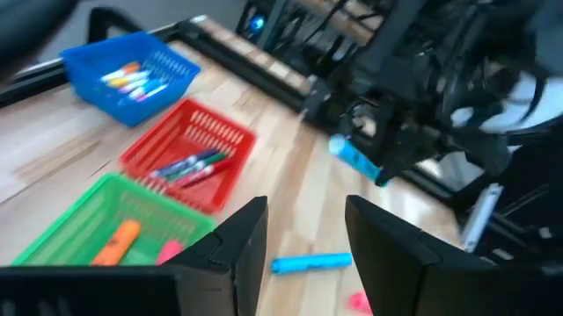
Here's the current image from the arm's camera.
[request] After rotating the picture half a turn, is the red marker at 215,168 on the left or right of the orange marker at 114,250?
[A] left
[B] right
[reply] A
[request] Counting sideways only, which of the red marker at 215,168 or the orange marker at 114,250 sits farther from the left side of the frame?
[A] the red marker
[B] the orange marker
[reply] A
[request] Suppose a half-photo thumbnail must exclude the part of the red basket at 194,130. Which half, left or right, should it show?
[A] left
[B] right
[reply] B
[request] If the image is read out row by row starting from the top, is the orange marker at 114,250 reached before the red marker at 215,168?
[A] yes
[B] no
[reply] B
